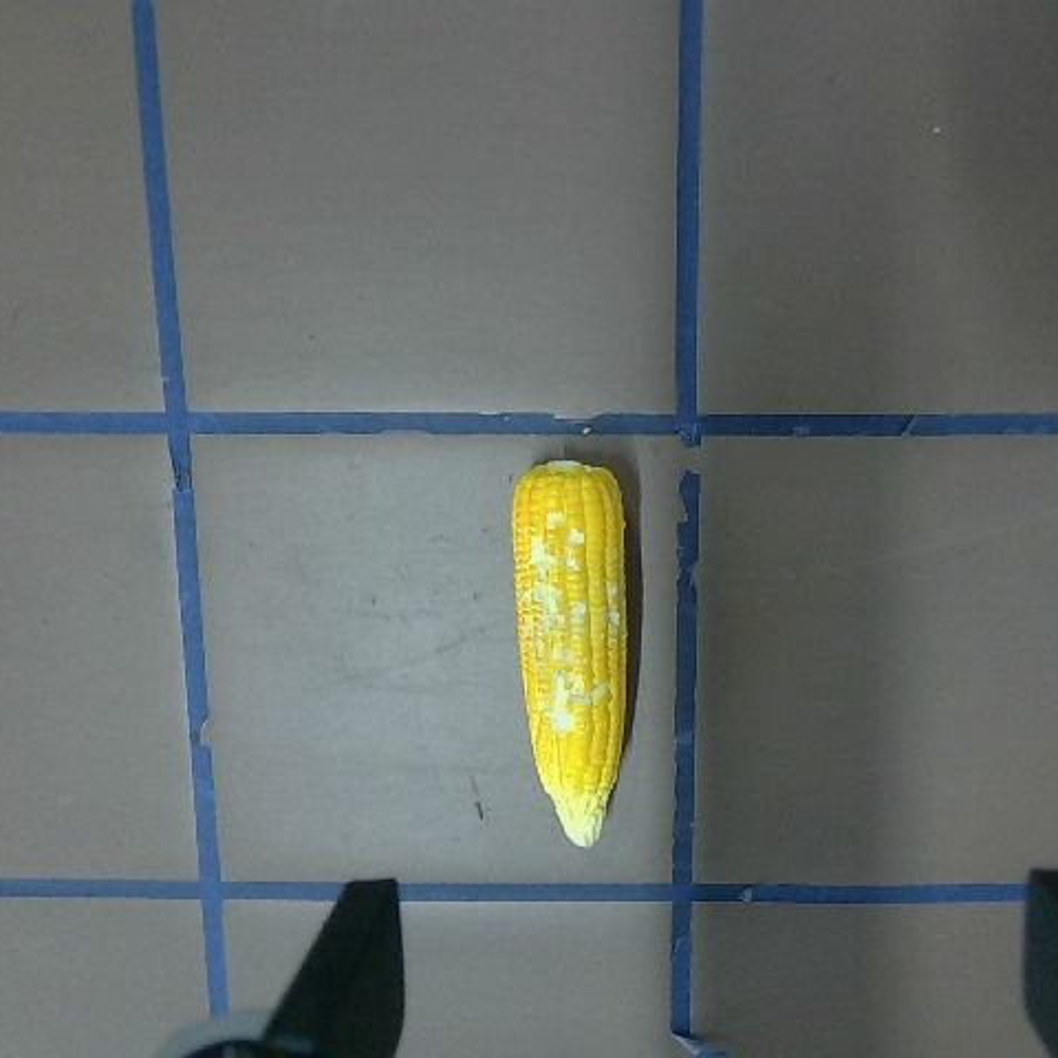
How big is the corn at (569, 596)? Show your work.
True size ~ 18.5 cm
Edges: (566, 461), (576, 842)
Apparent size = sqrt((576 - 566)**2 + (842 - 461)**2) = 381 px
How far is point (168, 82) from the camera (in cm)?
44.7
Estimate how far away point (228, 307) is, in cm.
46.6
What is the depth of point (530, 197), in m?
0.457
